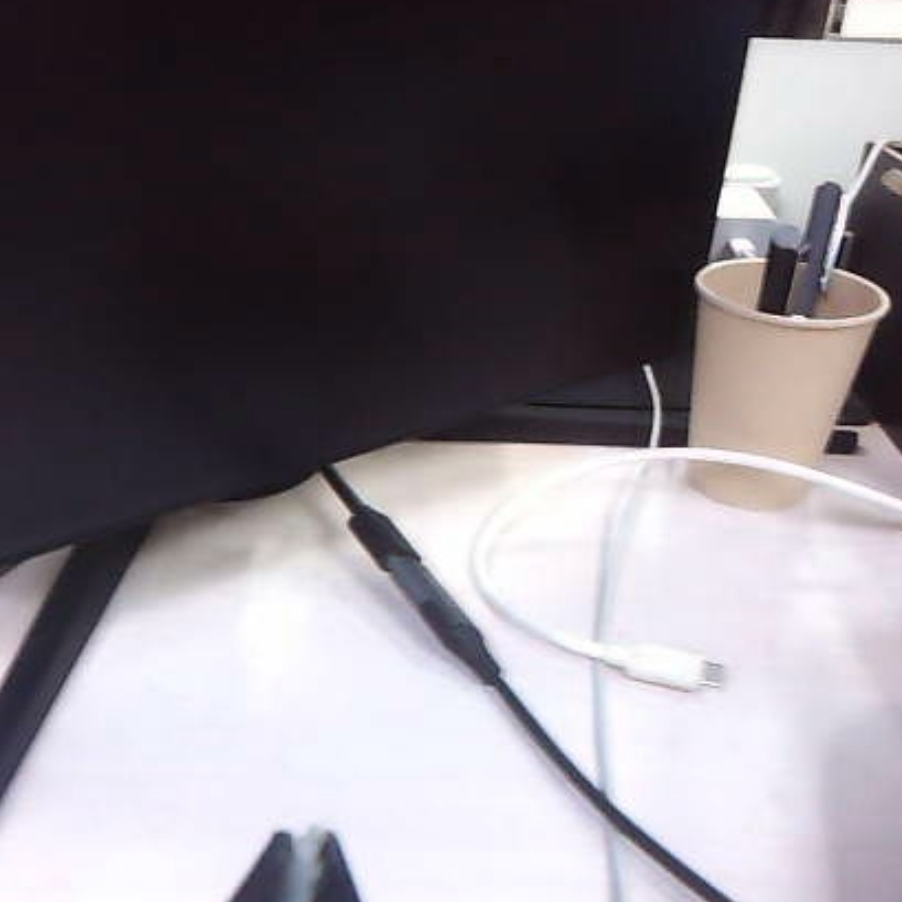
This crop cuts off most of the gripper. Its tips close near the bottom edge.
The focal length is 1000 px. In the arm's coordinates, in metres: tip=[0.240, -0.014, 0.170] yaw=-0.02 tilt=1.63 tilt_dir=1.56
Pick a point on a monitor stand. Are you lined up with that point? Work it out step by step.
Monitor stand: pixel (16, 750)
Going straight down, the gripper lands: below the image
Offset right in the image ≈ -0.108 m
Offset up in the image ≈ 0.171 m
Image right, in the arm's axes = (cos(yaw), sin(yaw)) = (cos(-0.02), sin(-0.02)) = (1.000, -0.020)
Image up, in the arm's axes = (-sin(yaw), cos(yaw)) = (0.020, 1.000)
Move = offset right * image right + offset up * image up = -0.108 * (1.000, -0.020) + 0.171 * (0.020, 1.000) = (-0.105, 0.173) m
New position = tip + move = (0.240, -0.014) + (-0.105, 0.173) = (0.135, 0.159) m
Length of the move = sqrt((-0.105)^2 + 0.173^2) = 0.202 m
Lined up (within 0.02 m)? 0.202 >= 0.02, so no
